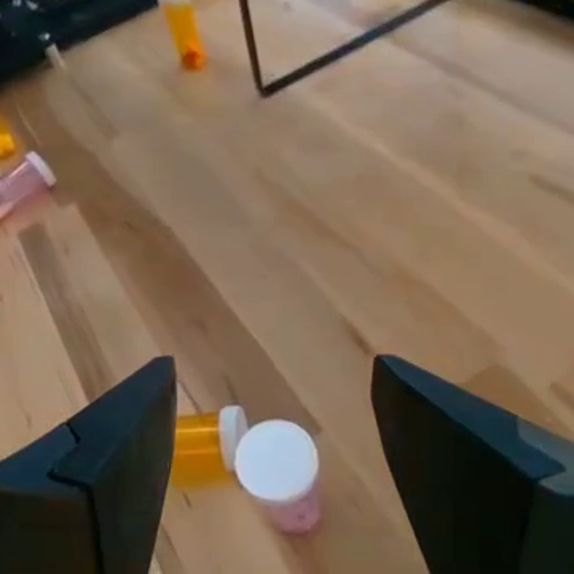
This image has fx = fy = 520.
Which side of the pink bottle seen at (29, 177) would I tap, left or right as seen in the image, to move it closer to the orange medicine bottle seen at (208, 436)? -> left
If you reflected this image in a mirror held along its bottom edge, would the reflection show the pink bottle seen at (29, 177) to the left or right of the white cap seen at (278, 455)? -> left
